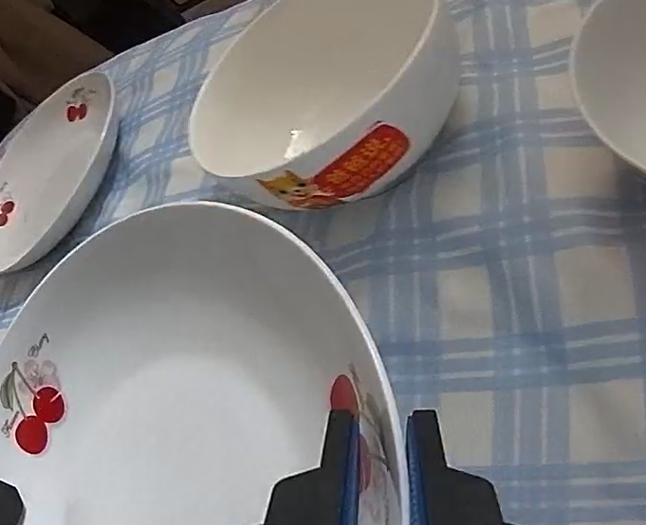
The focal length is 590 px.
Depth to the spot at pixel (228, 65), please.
301 mm
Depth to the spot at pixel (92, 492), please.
189 mm
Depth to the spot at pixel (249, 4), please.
426 mm
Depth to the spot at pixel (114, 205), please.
386 mm
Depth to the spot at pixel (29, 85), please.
1076 mm
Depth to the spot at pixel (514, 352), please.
210 mm
